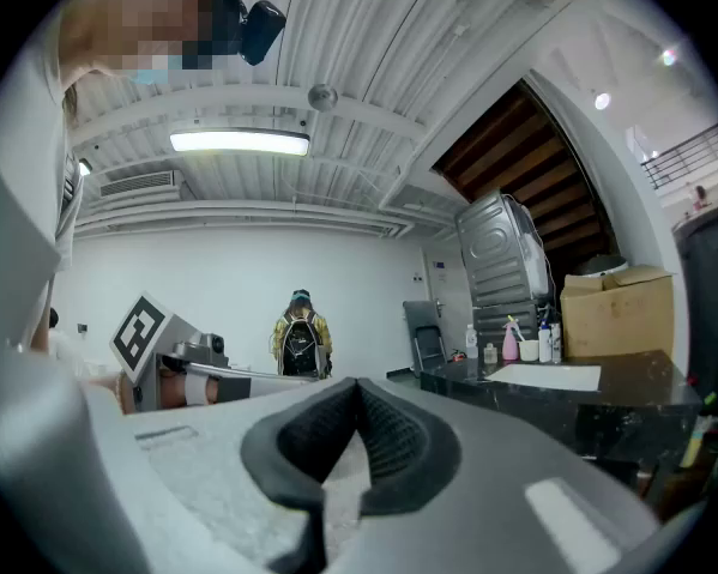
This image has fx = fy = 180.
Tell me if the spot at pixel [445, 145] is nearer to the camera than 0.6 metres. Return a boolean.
false

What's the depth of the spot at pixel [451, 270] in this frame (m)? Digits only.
3.39

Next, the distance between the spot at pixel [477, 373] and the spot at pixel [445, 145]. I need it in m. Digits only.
1.93

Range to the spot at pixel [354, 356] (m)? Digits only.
2.38

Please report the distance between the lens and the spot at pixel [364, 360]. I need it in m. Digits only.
2.42

